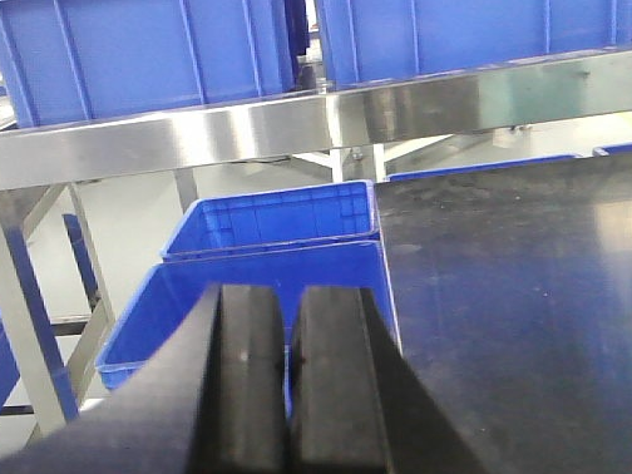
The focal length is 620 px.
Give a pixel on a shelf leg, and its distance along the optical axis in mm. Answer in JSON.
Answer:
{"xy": [20, 292], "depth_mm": 723}

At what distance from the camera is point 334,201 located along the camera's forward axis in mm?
1396

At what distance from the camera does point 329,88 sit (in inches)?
26.09

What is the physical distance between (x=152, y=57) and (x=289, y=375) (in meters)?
0.62

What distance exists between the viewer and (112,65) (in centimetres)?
65.9

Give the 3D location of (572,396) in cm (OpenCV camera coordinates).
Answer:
(13.1, 8.2, 33.9)

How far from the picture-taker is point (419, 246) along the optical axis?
1.677 ft

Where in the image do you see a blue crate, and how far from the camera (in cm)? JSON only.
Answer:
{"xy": [257, 268], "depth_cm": 112.9}

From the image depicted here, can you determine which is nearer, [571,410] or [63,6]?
[571,410]

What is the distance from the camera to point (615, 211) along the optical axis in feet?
1.73

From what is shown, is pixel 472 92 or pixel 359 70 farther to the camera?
pixel 359 70

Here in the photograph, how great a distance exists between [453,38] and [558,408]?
44.2 centimetres

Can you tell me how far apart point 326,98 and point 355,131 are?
4.5cm

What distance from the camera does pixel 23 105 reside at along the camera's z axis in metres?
0.67

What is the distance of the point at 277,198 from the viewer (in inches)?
54.82

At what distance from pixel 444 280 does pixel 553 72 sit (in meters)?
0.27

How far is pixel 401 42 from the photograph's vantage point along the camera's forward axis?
2.163ft

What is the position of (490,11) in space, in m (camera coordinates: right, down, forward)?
(0.182, -0.235, 0.647)

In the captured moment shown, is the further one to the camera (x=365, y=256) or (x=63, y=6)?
(x=365, y=256)
